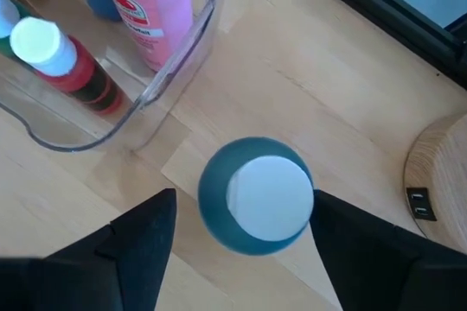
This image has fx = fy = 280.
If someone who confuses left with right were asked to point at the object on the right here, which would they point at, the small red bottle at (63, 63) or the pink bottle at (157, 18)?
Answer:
the small red bottle
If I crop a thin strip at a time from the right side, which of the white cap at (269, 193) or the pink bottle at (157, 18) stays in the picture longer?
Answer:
the pink bottle
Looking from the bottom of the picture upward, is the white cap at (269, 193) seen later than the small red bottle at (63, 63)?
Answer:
no
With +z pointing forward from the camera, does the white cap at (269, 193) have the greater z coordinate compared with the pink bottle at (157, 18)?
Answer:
no
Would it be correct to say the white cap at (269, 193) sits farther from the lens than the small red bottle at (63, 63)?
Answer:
no
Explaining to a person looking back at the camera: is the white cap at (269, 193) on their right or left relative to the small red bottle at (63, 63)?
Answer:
left
